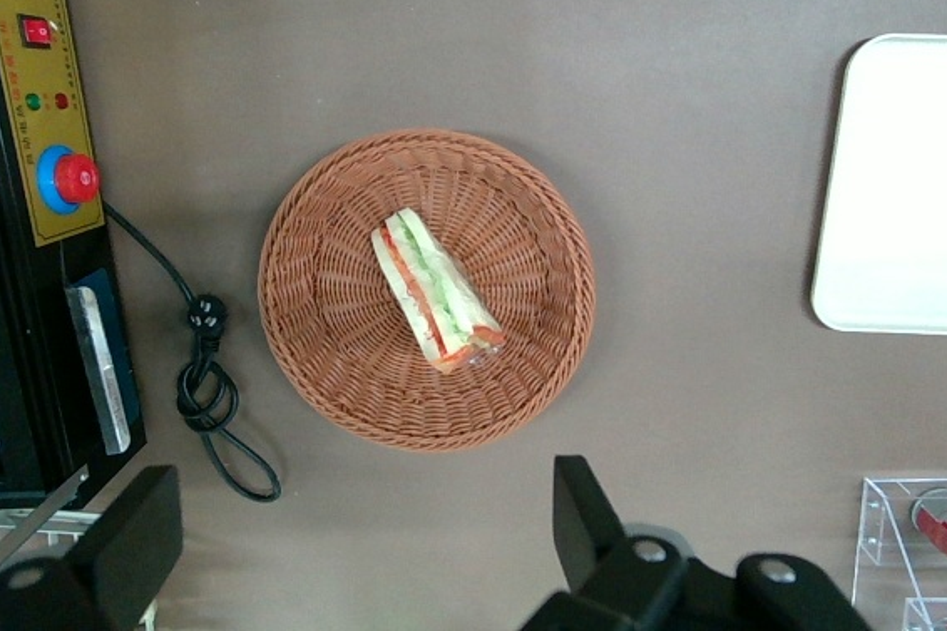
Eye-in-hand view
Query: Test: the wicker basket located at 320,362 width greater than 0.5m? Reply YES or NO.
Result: NO
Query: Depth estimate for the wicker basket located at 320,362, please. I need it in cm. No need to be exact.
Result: 60cm from the camera.
